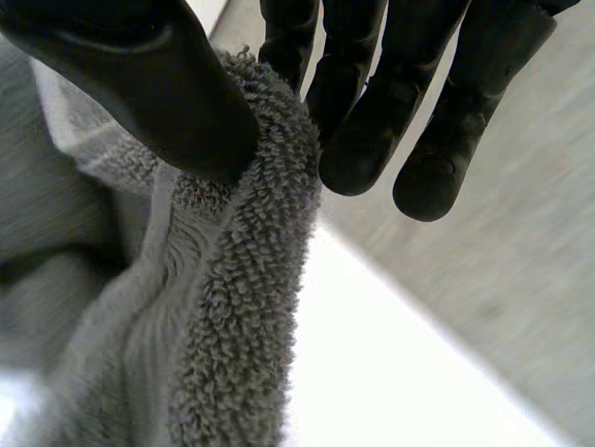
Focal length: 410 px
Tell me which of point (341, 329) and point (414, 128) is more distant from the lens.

point (414, 128)

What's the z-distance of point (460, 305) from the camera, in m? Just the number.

0.623

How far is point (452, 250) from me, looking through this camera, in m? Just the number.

0.630

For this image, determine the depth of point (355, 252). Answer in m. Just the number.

0.712

